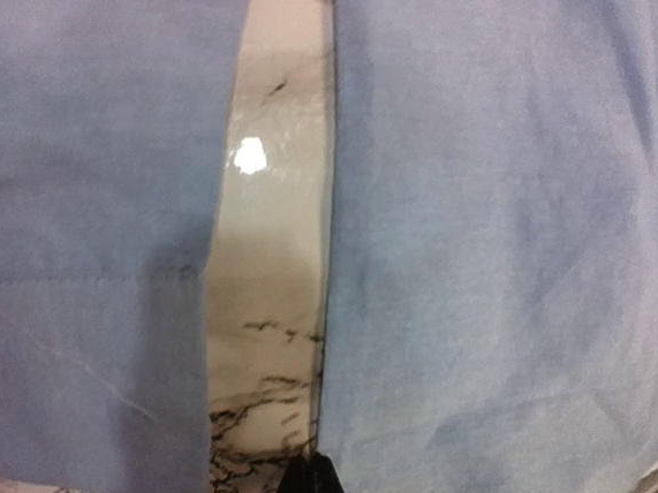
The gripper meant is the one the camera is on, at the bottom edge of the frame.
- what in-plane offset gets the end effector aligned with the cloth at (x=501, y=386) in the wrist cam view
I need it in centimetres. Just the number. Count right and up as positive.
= [6, 1]
